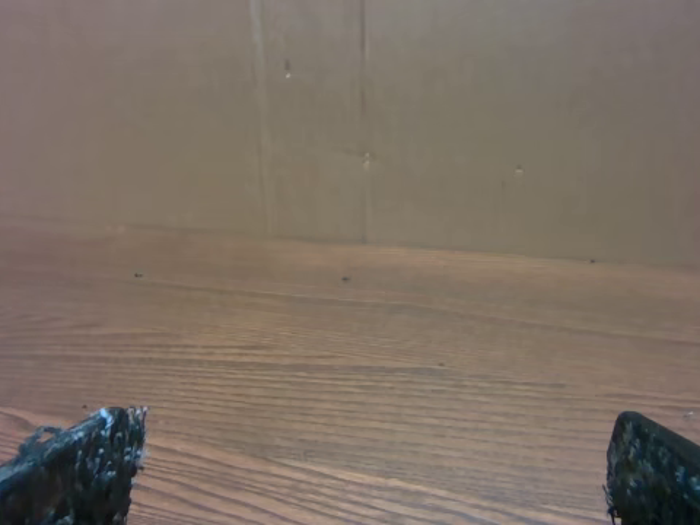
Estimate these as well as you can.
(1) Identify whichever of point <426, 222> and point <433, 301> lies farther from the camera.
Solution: point <426, 222>
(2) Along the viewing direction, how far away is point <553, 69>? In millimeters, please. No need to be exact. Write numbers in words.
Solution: five hundred twelve millimetres
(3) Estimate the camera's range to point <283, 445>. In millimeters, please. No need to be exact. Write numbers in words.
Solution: three hundred thirty-eight millimetres
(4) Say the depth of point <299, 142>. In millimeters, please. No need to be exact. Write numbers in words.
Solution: six hundred thirty-three millimetres
